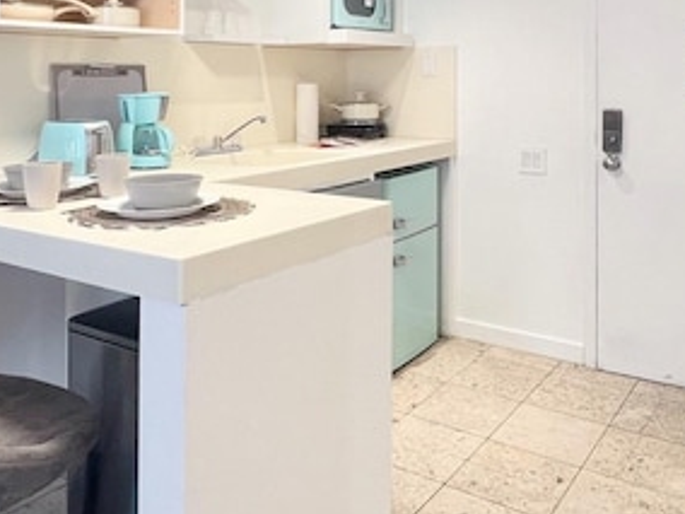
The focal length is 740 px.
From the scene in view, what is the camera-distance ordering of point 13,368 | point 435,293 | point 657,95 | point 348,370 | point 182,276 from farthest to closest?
1. point 435,293
2. point 657,95
3. point 13,368
4. point 348,370
5. point 182,276

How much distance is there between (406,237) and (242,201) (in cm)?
164

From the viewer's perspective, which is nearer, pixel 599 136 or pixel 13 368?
pixel 13 368

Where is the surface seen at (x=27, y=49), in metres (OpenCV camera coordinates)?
(-1.01, -0.67, 2.28)

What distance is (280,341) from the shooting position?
4.45 ft

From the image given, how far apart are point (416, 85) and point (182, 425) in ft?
9.22

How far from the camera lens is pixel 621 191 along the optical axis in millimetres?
3184

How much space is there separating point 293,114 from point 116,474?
2.13 meters

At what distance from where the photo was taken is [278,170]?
2424 mm

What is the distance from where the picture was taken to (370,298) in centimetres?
163

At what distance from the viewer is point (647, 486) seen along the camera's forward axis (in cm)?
239

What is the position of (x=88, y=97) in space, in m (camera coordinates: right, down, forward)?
(-0.86, -0.54, 2.42)

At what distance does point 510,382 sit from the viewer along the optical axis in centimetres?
319

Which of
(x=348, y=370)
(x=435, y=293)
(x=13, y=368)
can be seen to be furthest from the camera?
(x=435, y=293)

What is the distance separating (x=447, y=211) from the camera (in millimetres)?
3657

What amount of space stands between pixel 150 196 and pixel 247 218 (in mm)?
203

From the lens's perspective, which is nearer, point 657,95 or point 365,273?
point 365,273

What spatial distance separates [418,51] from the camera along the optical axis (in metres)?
3.62

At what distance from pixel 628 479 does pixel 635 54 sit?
66.3 inches

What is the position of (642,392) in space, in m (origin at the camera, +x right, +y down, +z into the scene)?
(1.21, 0.54, 3.13)

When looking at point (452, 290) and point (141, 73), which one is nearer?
point (141, 73)

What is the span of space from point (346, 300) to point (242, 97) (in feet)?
6.03

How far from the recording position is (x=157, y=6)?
7.80 ft
